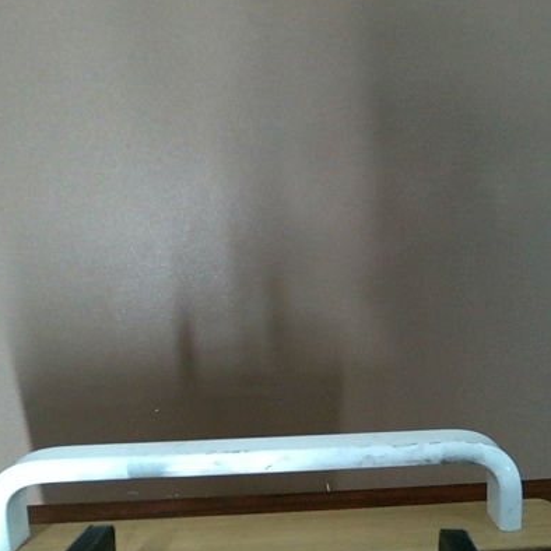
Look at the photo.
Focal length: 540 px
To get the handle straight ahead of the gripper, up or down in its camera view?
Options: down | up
up
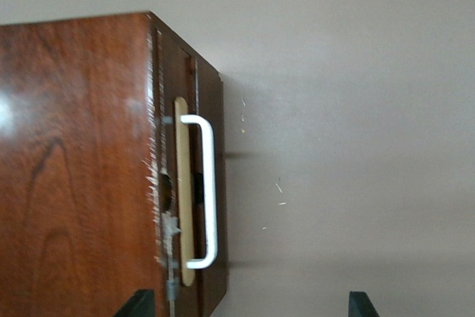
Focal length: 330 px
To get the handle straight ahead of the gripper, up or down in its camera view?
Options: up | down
up
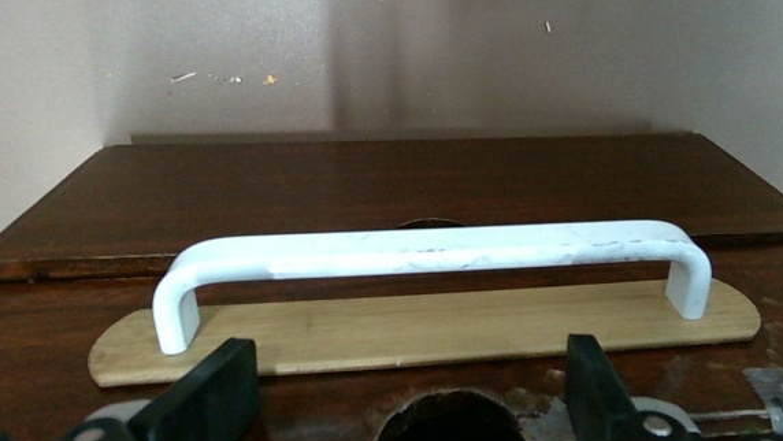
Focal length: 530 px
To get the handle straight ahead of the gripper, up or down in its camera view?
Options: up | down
up
